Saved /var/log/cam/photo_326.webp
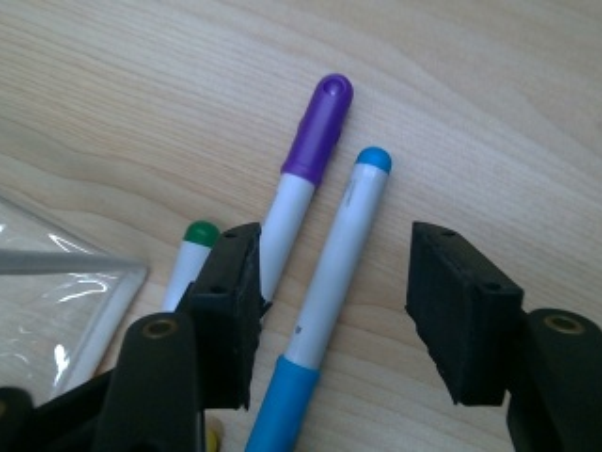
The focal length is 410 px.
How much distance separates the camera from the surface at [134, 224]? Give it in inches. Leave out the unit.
7.0
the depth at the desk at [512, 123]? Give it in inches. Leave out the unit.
6.9
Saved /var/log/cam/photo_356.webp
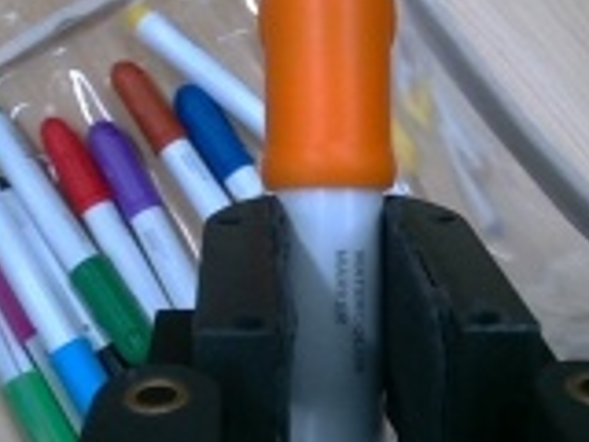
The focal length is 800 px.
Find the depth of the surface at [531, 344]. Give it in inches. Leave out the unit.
3.0
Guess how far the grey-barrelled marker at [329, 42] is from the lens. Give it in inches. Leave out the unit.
4.1
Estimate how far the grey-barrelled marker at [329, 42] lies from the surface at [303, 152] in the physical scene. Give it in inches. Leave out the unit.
0.6
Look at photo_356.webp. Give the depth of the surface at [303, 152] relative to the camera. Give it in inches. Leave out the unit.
4.1
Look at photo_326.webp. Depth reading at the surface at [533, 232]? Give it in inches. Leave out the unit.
6.6
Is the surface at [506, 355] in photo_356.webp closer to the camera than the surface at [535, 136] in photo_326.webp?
yes
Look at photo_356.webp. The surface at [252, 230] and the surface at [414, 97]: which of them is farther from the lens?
surface at [414, 97]
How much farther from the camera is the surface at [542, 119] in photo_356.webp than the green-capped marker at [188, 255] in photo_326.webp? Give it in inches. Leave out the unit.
8.2
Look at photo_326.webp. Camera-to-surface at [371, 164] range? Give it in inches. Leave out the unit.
6.4
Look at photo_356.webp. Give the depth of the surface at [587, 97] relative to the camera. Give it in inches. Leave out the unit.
14.6
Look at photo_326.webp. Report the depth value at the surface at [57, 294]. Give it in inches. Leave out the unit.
6.8
